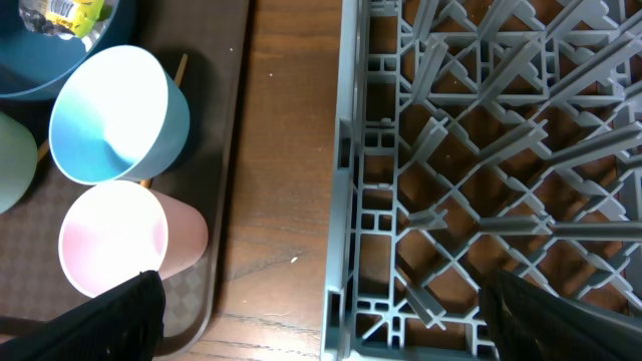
Point (22, 222) is how far from the camera, in cm?
31.5 cm
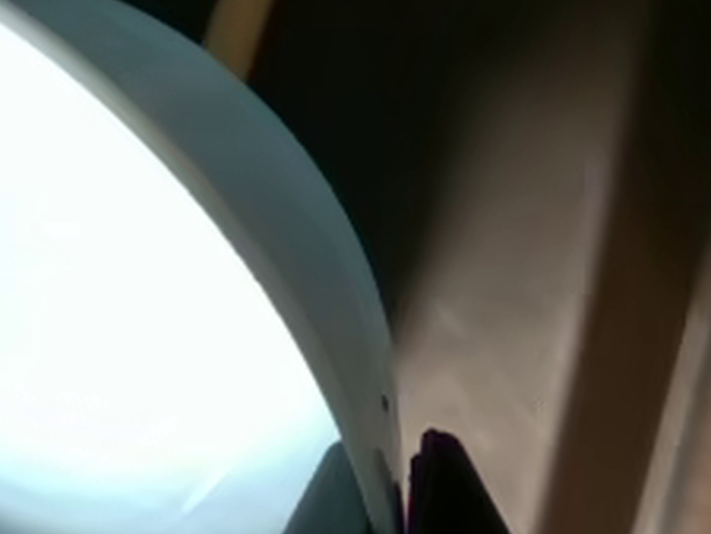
Point (494, 219) is how far from the camera, in cm?
13.1 cm
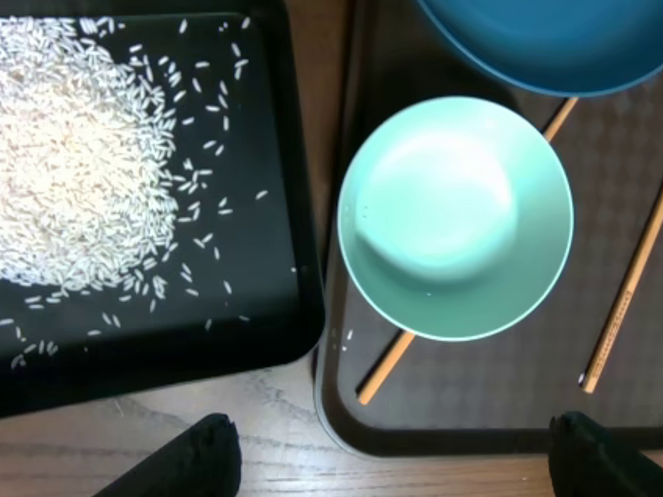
Point (648, 207) is how far from the camera, in cm?
31.5 cm
